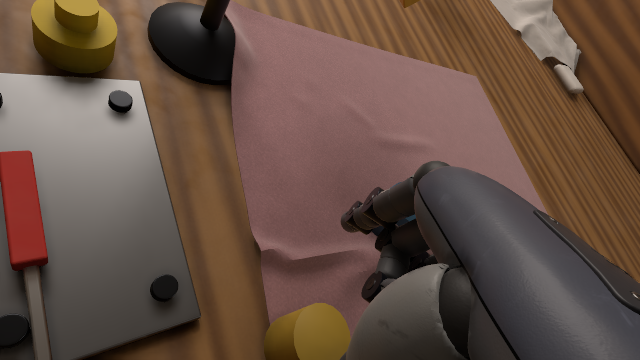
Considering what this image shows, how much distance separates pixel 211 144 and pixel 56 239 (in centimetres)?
15.0

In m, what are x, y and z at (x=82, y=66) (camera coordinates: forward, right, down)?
(0.313, -0.203, -0.097)

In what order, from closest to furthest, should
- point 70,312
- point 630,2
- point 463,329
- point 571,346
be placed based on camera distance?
point 571,346 < point 463,329 < point 70,312 < point 630,2

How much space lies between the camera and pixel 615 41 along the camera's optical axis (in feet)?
3.628

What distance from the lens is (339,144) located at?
0.452m

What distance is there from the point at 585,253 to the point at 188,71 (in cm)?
36.9

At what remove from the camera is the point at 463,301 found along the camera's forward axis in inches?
3.47

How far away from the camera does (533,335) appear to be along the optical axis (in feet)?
0.229

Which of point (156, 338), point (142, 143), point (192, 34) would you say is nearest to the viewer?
point (156, 338)

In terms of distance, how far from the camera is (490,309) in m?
0.079

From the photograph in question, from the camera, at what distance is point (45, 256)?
0.740 ft

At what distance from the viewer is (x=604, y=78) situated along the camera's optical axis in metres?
1.136

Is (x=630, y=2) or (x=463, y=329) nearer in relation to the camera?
(x=463, y=329)

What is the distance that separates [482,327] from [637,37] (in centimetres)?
140.3

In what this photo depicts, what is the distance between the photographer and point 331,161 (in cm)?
43.1

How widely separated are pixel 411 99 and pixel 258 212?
0.361m

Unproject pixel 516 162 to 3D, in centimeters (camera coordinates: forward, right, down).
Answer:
(69.1, 37.2, -3.3)

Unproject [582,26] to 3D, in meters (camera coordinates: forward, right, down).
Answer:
(1.165, 0.837, -0.490)

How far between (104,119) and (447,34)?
735 millimetres

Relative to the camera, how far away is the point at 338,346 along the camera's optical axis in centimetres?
26.6

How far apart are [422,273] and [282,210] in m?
0.272

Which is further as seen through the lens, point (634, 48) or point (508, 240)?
point (634, 48)

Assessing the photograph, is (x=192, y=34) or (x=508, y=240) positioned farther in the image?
(x=192, y=34)
